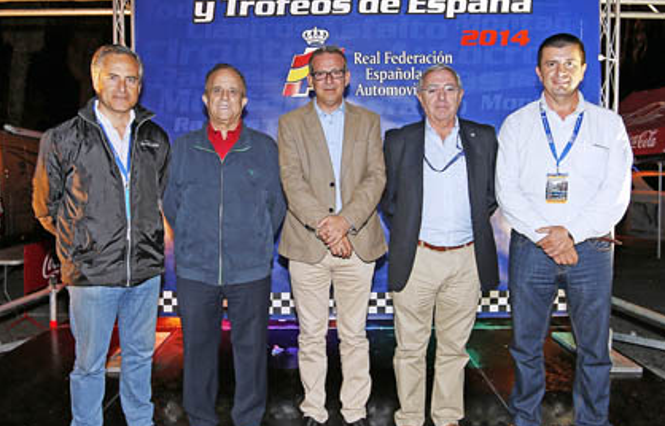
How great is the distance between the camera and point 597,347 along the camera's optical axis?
10.4 ft

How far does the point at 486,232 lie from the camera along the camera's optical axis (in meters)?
3.20

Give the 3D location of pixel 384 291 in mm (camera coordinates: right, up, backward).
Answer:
(431, -653, -4999)

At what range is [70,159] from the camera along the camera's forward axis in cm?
290

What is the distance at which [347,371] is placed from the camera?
3.31m

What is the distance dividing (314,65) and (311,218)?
32.6 inches

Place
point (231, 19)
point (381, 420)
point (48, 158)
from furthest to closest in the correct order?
point (231, 19) → point (381, 420) → point (48, 158)

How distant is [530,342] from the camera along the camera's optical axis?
3.21 m

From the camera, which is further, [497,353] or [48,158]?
[497,353]

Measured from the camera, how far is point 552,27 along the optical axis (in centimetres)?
481

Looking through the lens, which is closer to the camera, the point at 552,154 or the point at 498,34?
the point at 552,154

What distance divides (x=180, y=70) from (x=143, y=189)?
211 centimetres

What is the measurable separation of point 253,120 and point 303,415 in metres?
2.43

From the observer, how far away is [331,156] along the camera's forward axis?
324cm

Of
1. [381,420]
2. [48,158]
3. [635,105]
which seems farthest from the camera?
[635,105]

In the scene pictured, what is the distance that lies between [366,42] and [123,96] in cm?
242

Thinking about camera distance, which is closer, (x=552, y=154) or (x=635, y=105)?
(x=552, y=154)

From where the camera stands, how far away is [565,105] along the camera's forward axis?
10.3 feet

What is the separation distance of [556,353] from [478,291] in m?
2.16

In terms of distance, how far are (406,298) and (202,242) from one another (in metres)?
1.12

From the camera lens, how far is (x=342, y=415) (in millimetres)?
3390

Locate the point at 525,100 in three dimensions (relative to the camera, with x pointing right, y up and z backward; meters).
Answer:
(1.59, 0.93, -4.84)

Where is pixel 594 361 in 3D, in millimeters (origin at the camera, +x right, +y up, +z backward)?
(1356, -767, -3150)
